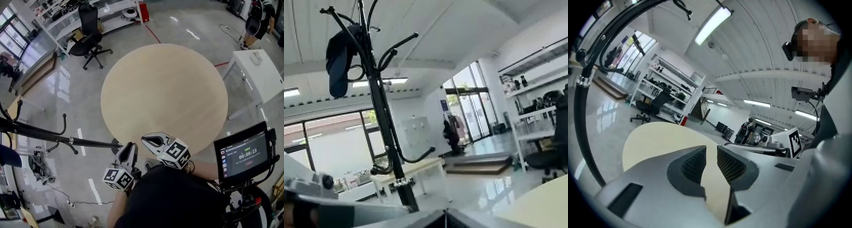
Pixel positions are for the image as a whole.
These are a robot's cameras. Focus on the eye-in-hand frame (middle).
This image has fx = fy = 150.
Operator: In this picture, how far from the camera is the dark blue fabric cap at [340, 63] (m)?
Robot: 0.503 m
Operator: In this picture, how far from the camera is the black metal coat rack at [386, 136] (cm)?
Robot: 51.7 cm
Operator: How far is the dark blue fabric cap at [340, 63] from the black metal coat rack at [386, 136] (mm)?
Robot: 298 mm
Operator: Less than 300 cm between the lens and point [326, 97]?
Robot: no
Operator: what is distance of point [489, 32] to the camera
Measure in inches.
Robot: 116.7 in
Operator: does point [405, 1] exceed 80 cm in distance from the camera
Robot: yes
